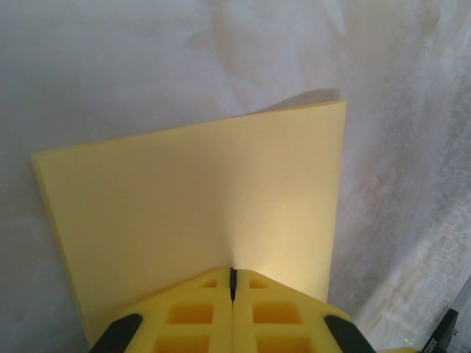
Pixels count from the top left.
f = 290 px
Where is the yellow paper sheet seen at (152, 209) vertically relative to where my hand is pointing, in the wrist camera image?
3.4 centimeters up
Is the target, the yellow paper sheet, left or right of where the fingers are?
left
i need the depth for the yellow paper sheet
roughly 7.1 centimeters
